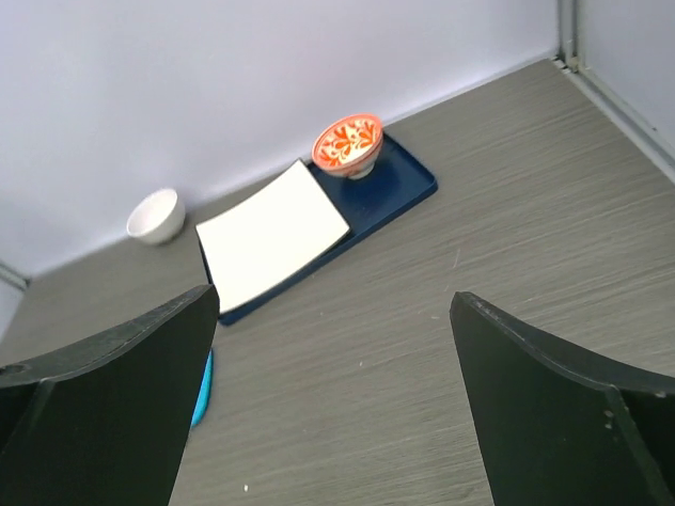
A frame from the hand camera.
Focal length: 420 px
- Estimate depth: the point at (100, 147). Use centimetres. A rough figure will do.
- Approximately 73 centimetres.
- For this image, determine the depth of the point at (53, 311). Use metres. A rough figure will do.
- Depth: 0.78 metres.
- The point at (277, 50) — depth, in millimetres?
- About 636 millimetres from the camera.
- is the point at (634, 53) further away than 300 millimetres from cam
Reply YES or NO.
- YES.
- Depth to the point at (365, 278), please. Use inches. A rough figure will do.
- Estimated at 21 inches.
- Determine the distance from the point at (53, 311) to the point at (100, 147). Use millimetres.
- My estimate is 320 millimetres.
